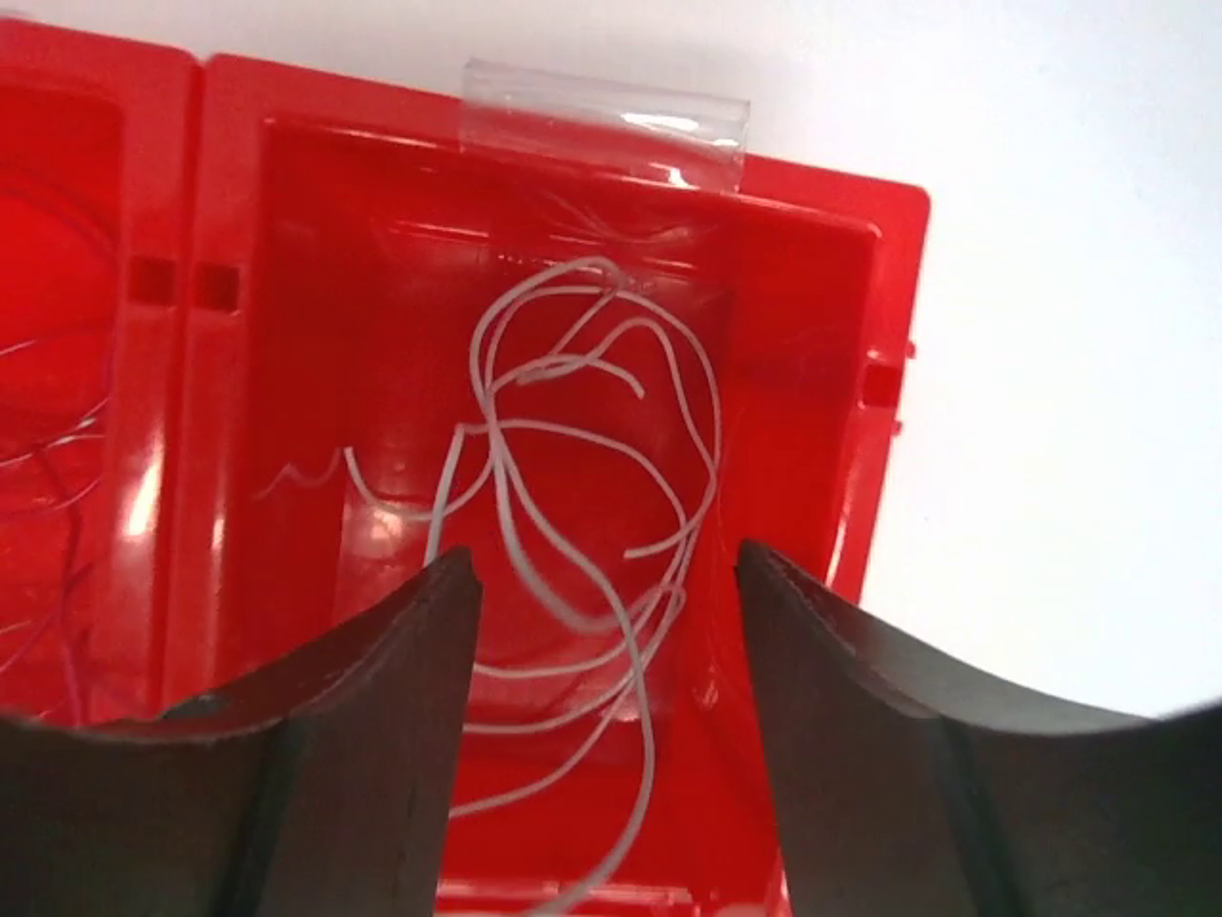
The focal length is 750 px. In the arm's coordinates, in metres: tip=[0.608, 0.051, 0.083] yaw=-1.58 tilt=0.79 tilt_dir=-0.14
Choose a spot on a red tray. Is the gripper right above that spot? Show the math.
Red tray: at (354, 239)
Where the gripper would land: (586, 516)
Offset right in the image: about -0.051 m
Offset up in the image: about 0.066 m
Image right, in the arm's axes = (cos(yaw), sin(yaw)) = (cos(-1.58), sin(-1.58)) = (-0.009, -1.000)
Image up, in the arm's axes = (-sin(yaw), cos(yaw)) = (1.000, -0.009)
Move = offset right * image right + offset up * image up = -0.051 * (-0.009, -1.000) + 0.066 * (1.000, -0.009) = (0.066, 0.050) m
Target = tip + move = (0.608, 0.051) + (0.066, 0.050) = (0.674, 0.101) m
Distance to move = sqrt(0.066^2 + 0.050^2) = 0.083 m
Lined up (within 0.02 m)? 0.083 >= 0.02, so no
